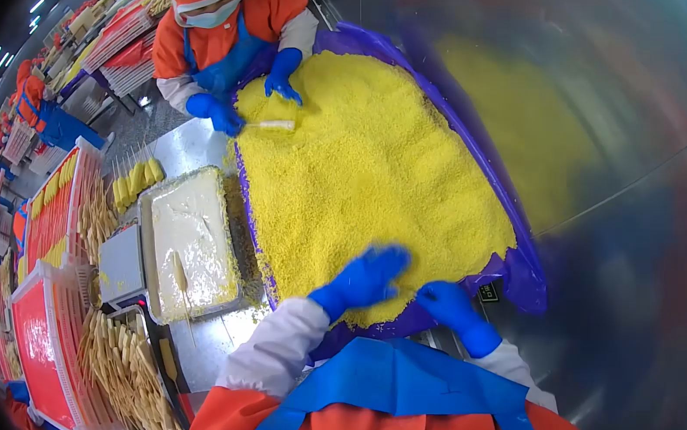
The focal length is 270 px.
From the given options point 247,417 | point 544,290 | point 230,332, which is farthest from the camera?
point 230,332

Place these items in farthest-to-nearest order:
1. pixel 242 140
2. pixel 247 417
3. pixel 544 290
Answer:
pixel 242 140 → pixel 544 290 → pixel 247 417

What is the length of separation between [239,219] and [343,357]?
49.2 cm

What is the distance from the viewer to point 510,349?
365 millimetres

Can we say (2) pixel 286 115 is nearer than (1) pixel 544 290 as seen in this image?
No

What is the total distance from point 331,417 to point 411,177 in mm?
519

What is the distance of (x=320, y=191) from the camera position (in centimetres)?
63.0

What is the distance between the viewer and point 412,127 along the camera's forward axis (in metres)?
0.642

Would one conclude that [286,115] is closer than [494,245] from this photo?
No

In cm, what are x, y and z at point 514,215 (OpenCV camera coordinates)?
(38.5, 0.0, 51.9)

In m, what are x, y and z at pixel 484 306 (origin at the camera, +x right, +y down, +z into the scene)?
(0.504, 0.334, 0.833)

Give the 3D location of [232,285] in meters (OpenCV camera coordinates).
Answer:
(-0.266, 0.166, 0.584)

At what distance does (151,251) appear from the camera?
61.4 cm

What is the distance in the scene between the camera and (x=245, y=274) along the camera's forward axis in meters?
0.649

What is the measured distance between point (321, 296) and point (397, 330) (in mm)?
182

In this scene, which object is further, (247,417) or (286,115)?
(286,115)

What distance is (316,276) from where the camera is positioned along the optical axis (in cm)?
58.5

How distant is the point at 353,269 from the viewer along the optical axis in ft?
1.699

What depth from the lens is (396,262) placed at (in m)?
0.521

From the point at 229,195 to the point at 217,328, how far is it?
0.376 m

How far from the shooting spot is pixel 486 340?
38.9cm

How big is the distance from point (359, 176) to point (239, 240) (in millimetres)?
363

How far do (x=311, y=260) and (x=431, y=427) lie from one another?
448 millimetres
